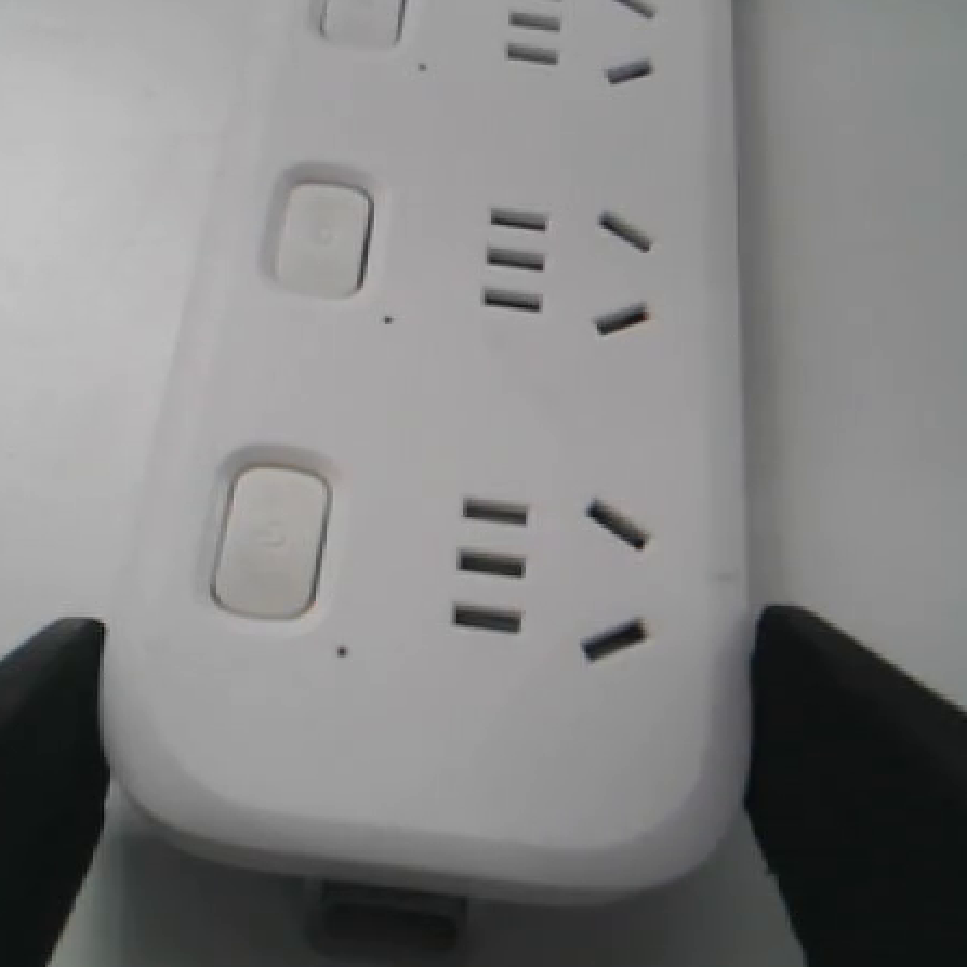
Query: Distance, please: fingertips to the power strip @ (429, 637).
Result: 1.4 cm
